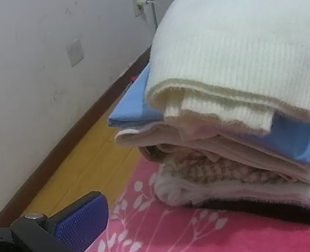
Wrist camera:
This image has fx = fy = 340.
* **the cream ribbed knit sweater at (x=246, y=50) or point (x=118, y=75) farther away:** point (x=118, y=75)
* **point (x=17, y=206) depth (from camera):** 107.0 cm
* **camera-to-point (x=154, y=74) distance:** 28.1 cm
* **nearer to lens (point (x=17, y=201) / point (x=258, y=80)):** point (x=258, y=80)
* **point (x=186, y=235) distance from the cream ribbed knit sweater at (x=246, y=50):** 21.0 cm
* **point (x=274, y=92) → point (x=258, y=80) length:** 1.6 cm
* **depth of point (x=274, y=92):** 26.0 cm
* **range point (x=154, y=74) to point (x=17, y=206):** 97.1 cm
